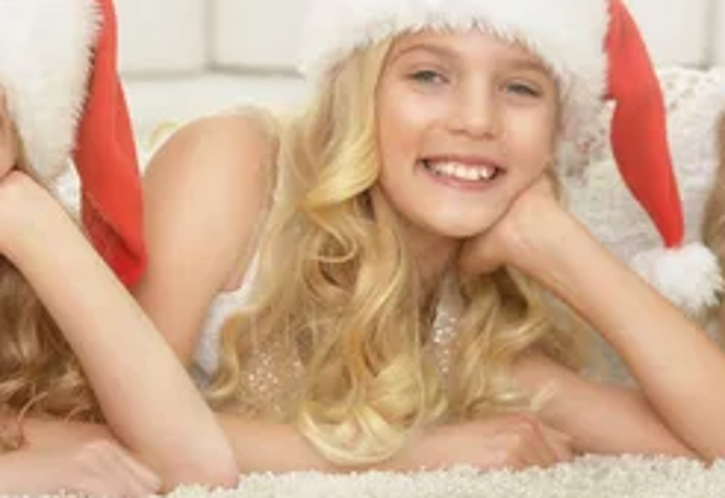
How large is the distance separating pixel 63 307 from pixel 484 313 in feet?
1.17

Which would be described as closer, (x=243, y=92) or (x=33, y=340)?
(x=33, y=340)

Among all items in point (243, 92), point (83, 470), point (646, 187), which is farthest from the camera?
point (243, 92)

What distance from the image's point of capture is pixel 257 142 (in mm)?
1443

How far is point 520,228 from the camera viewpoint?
1.37 metres

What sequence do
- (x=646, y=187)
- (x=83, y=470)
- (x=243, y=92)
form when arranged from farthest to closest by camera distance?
(x=243, y=92)
(x=646, y=187)
(x=83, y=470)

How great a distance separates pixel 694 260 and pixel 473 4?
259 millimetres

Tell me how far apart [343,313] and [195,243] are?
0.12m

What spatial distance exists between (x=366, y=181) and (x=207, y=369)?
0.20 m

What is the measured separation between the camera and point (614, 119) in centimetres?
148

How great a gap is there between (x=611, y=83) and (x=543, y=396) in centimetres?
23

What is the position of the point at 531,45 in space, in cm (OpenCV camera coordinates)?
(12, -14, 139)

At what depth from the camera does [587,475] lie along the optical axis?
130 centimetres

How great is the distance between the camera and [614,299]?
1.36m

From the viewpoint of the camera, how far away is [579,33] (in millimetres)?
1405

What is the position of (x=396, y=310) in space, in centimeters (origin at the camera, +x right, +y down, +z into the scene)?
(2, 4, 140)

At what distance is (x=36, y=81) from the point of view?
126 centimetres

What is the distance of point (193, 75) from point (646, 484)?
1278 mm

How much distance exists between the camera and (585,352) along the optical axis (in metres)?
1.57

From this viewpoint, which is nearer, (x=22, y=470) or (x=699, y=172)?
(x=22, y=470)

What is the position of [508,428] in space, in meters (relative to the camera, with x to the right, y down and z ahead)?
(0.10, 0.12, 1.36)

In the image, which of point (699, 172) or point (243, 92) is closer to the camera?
point (699, 172)

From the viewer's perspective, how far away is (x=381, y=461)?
1.32m
